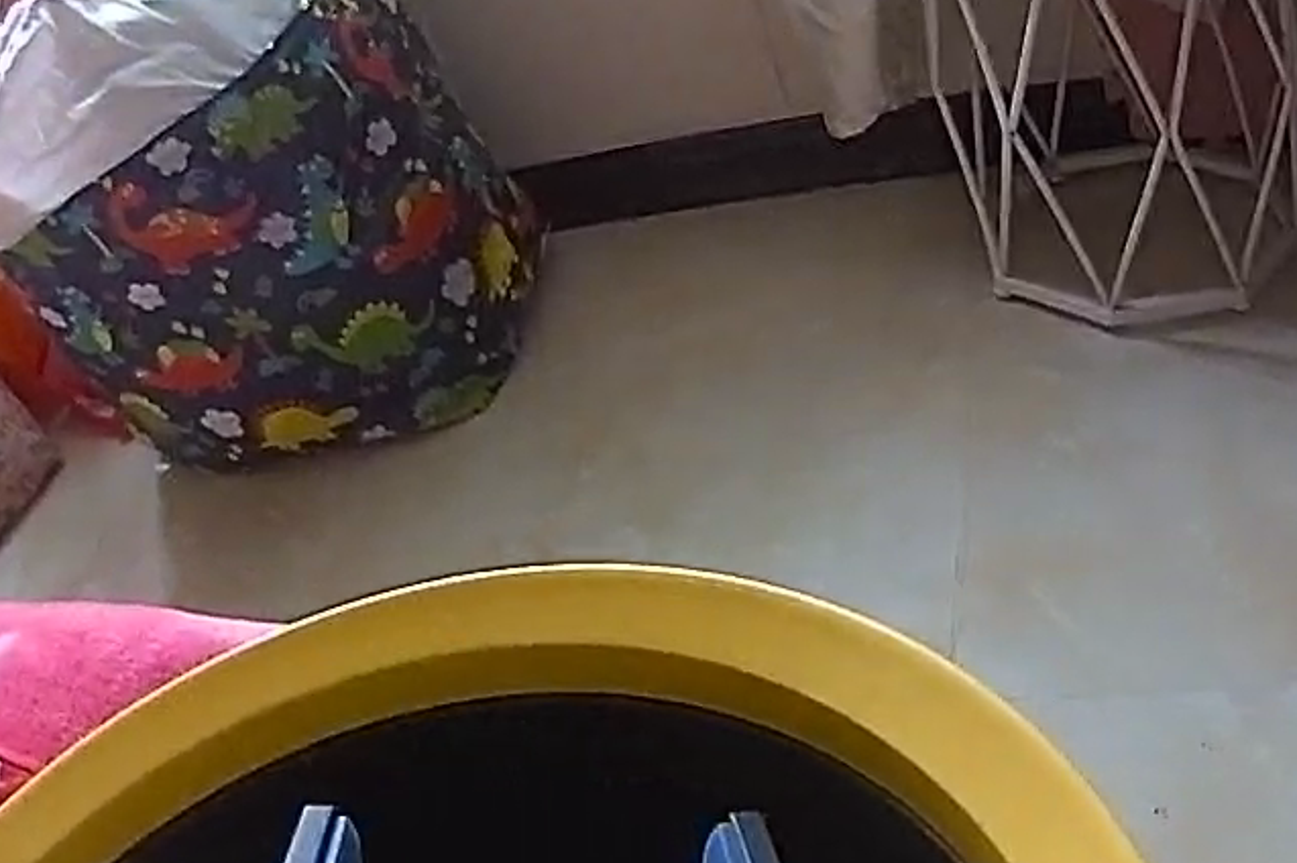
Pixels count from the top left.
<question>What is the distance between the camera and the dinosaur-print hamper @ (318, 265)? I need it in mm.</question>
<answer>1176 mm</answer>
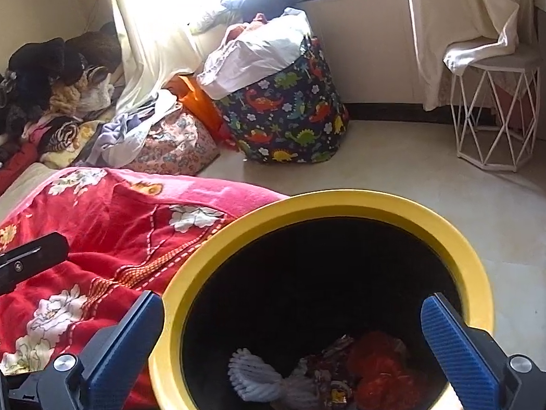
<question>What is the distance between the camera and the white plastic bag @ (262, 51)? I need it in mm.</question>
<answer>1065 mm</answer>
